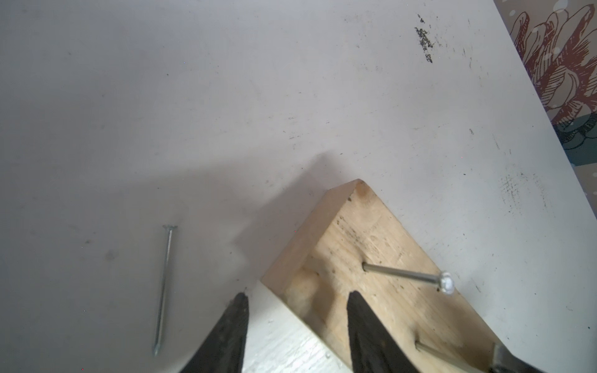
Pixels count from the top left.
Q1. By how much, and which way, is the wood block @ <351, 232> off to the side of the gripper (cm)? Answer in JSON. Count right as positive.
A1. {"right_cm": 3.0}

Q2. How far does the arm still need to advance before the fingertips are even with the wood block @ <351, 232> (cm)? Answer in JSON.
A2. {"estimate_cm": 3.1}

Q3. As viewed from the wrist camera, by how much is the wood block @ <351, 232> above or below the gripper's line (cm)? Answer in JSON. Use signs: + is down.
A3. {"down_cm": -1.2}

